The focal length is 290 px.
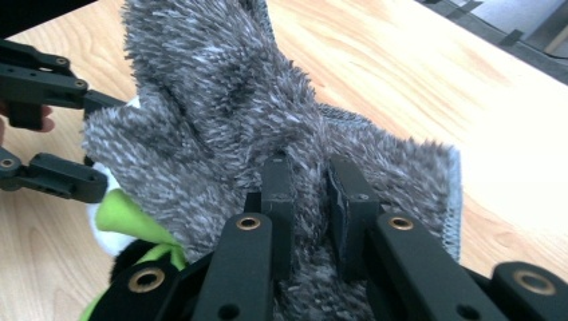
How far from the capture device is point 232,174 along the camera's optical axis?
0.12m

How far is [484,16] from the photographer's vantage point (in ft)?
4.36

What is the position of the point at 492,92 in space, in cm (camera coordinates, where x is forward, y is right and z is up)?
(29.2, 21.1, 6.8)

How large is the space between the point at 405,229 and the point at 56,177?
0.562ft

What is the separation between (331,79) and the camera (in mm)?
305

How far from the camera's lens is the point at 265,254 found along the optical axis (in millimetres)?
60

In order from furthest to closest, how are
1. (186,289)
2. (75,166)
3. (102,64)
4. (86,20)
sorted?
1. (86,20)
2. (102,64)
3. (75,166)
4. (186,289)

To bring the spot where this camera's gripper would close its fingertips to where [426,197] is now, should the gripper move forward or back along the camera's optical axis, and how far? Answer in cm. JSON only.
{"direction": "forward", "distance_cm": 2.5}

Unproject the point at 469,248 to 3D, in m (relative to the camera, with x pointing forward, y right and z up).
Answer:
(0.219, 0.141, -0.067)

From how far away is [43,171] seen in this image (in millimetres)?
151

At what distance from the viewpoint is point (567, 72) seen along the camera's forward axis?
114.9 centimetres

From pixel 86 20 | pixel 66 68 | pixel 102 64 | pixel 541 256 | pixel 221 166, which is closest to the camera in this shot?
pixel 221 166

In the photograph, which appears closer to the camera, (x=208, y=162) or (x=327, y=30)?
(x=208, y=162)

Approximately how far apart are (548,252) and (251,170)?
243mm

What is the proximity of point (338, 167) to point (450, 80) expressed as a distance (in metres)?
0.27

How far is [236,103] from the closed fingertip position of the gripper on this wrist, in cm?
4.0

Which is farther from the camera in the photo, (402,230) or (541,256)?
(541,256)

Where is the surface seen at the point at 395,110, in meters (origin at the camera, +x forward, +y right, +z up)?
(0.284, 0.110, 0.049)

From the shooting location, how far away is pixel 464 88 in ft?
0.97

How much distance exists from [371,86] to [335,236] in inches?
9.67

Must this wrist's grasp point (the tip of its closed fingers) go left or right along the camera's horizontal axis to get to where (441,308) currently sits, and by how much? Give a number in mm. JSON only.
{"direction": "right", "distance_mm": 17}

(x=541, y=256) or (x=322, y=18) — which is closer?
(x=541, y=256)

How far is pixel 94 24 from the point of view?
0.36 meters

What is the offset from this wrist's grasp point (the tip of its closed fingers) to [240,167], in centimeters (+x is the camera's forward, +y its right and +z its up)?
(0.3, -2.6, 0.3)

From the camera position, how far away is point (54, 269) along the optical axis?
0.713ft

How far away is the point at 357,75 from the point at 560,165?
19.6cm

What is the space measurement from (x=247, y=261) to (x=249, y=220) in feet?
0.05
